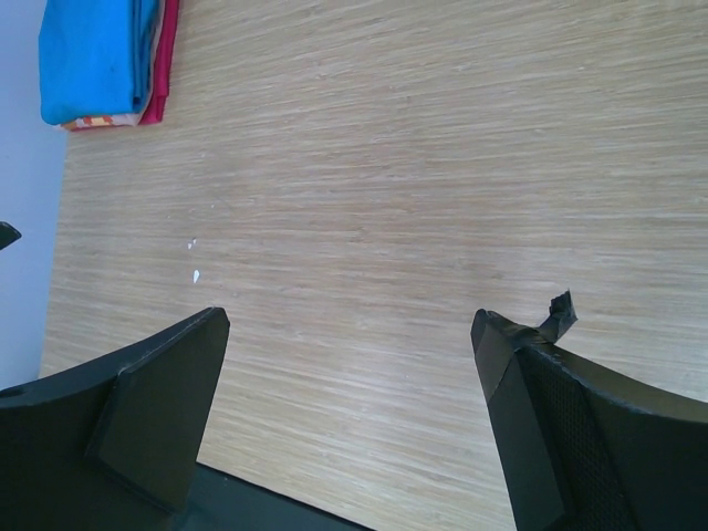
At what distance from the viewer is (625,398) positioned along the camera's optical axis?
77 millimetres

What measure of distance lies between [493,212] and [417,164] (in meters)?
0.09

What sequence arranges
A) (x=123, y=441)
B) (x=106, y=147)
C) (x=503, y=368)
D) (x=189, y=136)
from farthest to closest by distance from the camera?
(x=106, y=147)
(x=189, y=136)
(x=503, y=368)
(x=123, y=441)

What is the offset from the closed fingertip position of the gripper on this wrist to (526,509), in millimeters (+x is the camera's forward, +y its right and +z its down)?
(-45, 44, 42)

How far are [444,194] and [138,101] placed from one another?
435mm

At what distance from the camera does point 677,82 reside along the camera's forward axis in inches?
12.50

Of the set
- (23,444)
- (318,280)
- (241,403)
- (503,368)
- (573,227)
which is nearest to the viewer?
(23,444)

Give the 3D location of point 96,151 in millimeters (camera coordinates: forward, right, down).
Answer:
(675, -407, -179)

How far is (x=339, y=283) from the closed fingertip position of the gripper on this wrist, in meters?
0.29

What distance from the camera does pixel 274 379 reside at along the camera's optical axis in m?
0.47

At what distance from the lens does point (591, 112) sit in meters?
0.34

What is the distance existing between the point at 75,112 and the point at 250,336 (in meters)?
0.43

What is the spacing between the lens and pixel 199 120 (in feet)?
1.86

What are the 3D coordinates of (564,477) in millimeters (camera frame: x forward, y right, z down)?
(86, 42, 43)

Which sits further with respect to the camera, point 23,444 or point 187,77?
point 187,77

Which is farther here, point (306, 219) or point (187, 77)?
point (187, 77)

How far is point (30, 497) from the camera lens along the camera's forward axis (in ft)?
0.21

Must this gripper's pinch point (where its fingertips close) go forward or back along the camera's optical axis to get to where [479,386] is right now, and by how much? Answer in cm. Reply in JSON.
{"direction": "forward", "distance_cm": 22.0}

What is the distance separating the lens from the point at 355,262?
43.7 cm

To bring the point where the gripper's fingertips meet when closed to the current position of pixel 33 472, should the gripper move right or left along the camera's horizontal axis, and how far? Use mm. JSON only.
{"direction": "left", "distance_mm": 45}

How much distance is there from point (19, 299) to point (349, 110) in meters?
0.65

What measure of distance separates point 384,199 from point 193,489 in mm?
410

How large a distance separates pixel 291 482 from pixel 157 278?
0.32m

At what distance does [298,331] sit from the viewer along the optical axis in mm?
463

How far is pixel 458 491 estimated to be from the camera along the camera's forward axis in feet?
1.22

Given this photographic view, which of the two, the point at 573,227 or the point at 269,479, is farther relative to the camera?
the point at 269,479

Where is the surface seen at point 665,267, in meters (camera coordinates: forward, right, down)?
(0.312, 0.225, 0.002)
